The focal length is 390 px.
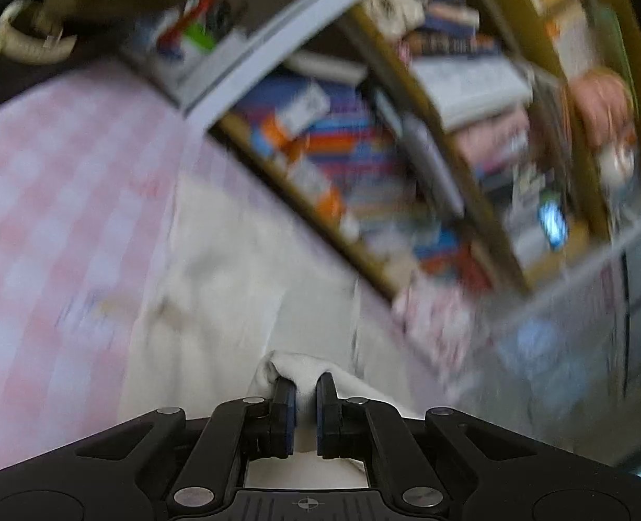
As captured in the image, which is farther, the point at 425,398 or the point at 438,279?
the point at 438,279

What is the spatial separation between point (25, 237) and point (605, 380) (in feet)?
9.558

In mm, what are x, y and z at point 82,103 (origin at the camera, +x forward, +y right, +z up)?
(364, -272, 187)

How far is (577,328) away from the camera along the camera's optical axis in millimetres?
1632

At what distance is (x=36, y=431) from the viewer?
0.155 metres

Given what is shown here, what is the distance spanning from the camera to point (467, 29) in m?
0.607

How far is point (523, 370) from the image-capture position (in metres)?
1.719

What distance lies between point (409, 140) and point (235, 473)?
28.59 inches

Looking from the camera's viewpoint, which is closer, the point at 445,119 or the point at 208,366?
the point at 208,366

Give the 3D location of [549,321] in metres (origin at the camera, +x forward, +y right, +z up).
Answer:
(1.559, 1.057, -0.262)

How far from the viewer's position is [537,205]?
0.789 metres

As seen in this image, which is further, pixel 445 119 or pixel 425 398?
pixel 425 398

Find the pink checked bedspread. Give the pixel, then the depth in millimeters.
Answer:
(6, 200), 216 millimeters

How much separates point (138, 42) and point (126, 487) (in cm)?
71.2

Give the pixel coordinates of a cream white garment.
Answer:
(230, 262)

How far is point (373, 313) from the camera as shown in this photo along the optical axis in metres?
0.780

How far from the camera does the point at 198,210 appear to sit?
0.447m

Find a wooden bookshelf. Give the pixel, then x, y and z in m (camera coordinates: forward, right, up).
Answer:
(455, 143), at (0.694, 0.257, 0.227)

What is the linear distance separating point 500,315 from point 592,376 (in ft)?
5.266

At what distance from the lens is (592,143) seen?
2.244 ft
